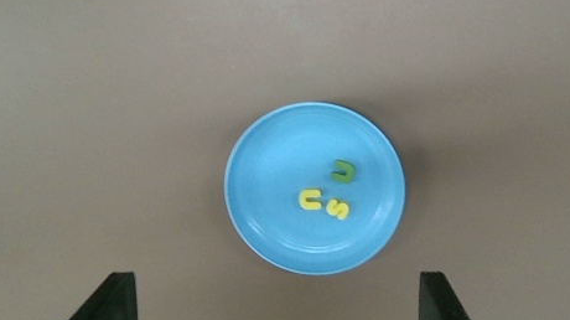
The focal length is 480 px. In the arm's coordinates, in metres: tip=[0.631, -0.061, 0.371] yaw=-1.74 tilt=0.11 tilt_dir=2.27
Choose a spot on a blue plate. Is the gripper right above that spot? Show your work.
Blue plate: at (270, 195)
Going straight down, the gripper lands at: (323, 102)
Error right in the image ≈ -0.063 m
Error up in the image ≈ -0.110 m
Image right, in the arm's axes = (cos(yaw), sin(yaw)) = (cos(-1.74), sin(-1.74)) = (-0.168, -0.986)
Image up, in the arm's axes = (-sin(yaw), cos(yaw)) = (0.986, -0.168)
Move = error right × image right + error up × image up = -0.063 × (-0.168, -0.986) + (-0.110) × (0.986, -0.168) = (-0.098, 0.081) m
New position = tip + move = (0.631, -0.061) + (-0.098, 0.081) = (0.533, 0.020) m
Distance to move = √((-0.098)² + 0.081²) = 0.127 m
Lined up (within 0.02 m)? 0.127 ≥ 0.02, so no
